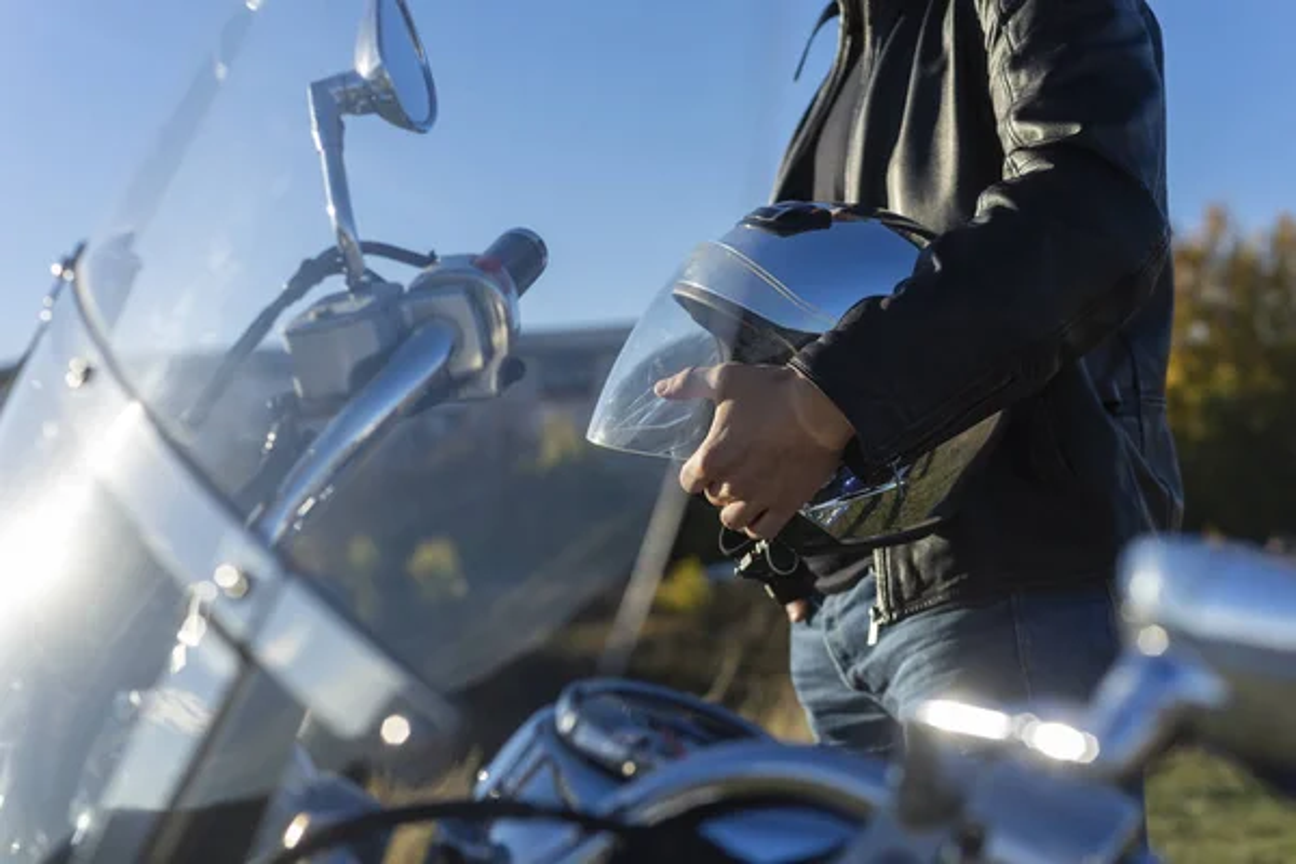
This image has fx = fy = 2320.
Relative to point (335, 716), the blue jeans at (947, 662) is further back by 0.56 meters.
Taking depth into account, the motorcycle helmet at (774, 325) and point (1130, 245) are 0.29 meters apart.
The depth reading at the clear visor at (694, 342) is 1.80 meters.
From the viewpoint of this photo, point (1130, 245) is 1.83 meters away.
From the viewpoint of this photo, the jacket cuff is 1.71 meters away.
